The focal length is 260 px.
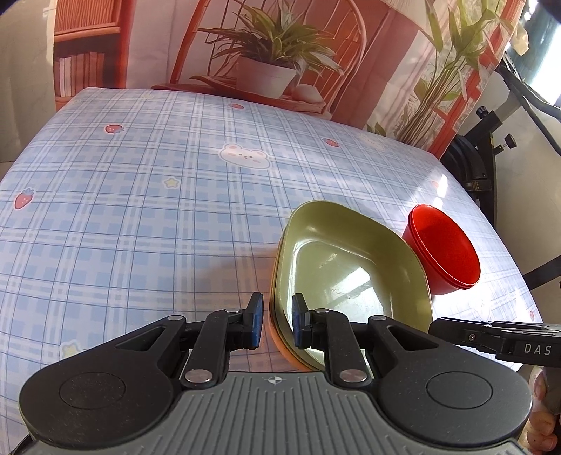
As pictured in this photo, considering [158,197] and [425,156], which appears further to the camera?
[425,156]

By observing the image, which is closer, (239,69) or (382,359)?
(382,359)

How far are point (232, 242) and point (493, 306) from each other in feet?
1.26

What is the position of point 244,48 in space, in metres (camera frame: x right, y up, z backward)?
(-0.060, 0.379, -0.424)

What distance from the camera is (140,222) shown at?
0.661 feet

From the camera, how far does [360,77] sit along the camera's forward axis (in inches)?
20.44

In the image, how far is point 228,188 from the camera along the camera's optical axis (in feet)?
0.85

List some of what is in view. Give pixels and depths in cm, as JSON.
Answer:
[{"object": "table", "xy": [140, 210], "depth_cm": 20.9}, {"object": "exercise bike", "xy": [491, 154], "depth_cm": 64.0}]

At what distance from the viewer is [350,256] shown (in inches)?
8.30

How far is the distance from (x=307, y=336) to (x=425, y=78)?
0.74 metres

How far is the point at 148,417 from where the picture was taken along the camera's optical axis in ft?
0.14

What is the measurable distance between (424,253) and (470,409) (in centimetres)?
20.1

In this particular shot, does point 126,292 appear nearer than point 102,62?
Yes

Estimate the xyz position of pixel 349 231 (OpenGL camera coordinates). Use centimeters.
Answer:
(6.1, 0.6, -21.2)

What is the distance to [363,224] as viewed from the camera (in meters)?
0.21

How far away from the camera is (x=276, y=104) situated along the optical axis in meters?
0.54

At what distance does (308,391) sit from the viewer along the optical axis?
0.180ft

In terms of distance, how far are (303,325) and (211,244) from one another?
5.07 inches
